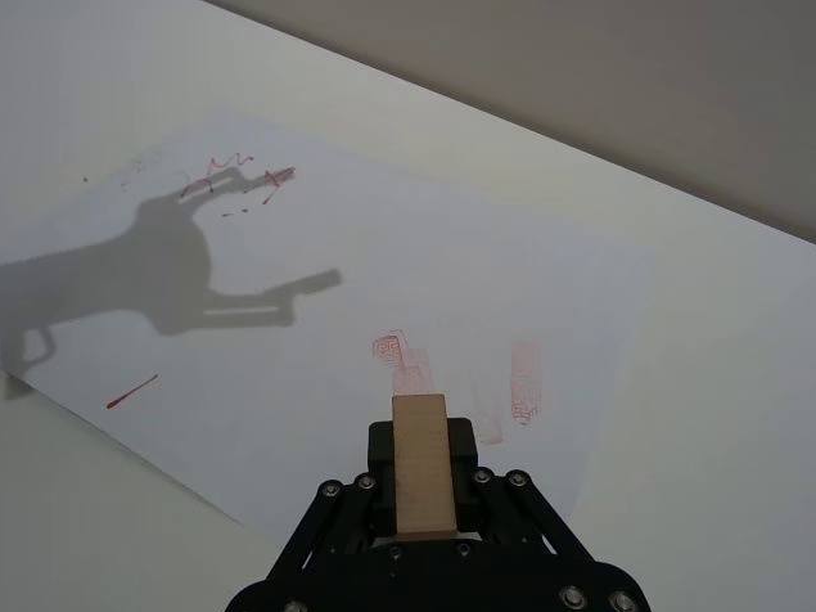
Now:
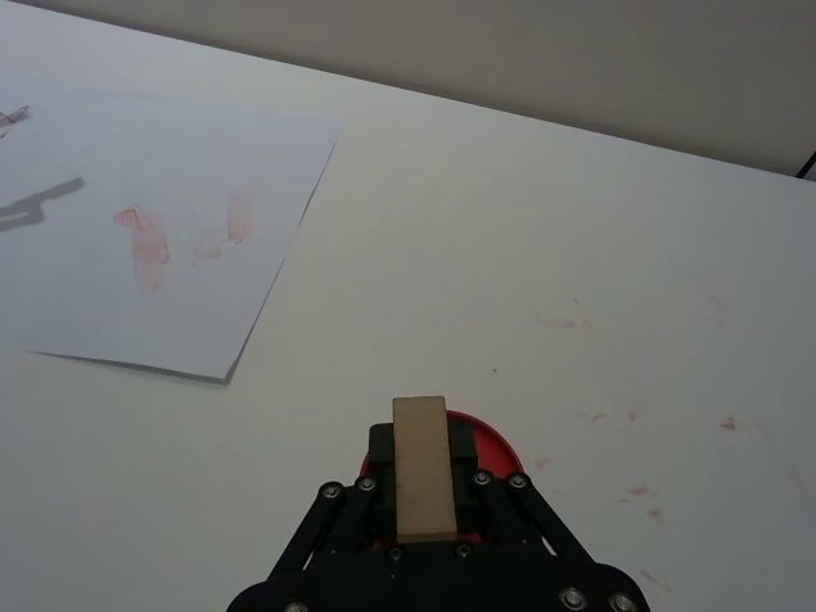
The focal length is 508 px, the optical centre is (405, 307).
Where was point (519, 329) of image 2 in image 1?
out of view
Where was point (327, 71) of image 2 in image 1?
[633, 171]
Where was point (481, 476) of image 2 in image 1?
on the gripper
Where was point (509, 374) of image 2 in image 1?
out of view
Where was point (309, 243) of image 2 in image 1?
[622, 452]
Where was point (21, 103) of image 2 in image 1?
[287, 163]
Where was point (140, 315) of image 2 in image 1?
hidden
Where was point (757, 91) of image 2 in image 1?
out of view
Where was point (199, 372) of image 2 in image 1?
out of view
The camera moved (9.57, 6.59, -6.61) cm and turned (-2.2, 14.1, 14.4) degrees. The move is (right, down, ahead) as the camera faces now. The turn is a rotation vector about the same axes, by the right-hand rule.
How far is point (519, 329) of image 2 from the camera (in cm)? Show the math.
Match in image 1: out of view, so can't triangulate
Depth by eye: about 24.8 cm
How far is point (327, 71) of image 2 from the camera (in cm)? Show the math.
Match in image 1: (633, 171)
Lens distortion: small
With the camera's turn undone = (633, 171) rotated by (2.2, -14.1, -14.4) degrees = (458, 125)
Disparity in x = 458 - 327 = 131 px
Pixels from centre = 458 - 405 = 53 px
Depth = (focal length * move right - pixels from centre * move ahead) / disparity = (508 * 9.57 - 53 * (-6.61)) / 131 = (4861.56 - (-350.33)) / 131 = 5211.89 / 131 = 39.8 cm
